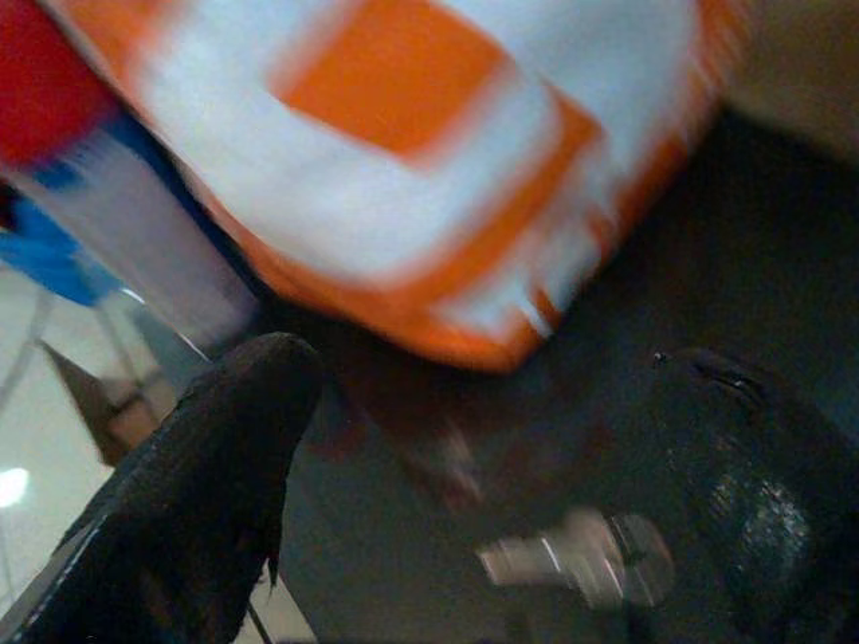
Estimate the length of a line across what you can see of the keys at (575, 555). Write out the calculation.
Real size ≈ 3.3 cm
Opposite edges: (571, 588), (582, 508)
Size in the image = sqrt((582 - 571)^2 + (588 - 508)^2) = 81 px
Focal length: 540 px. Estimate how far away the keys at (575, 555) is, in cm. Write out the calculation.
Depth = focal length * real size / size in the image = 540 * 3.3 / 81 = 22.0 cm
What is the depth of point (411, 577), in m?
0.249
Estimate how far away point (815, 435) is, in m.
0.069
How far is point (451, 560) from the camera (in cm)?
24.8
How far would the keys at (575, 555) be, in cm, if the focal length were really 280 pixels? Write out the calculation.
Depth = focal length * real size / size in the image = 280 * 3.3 / 81 = 11.4 cm
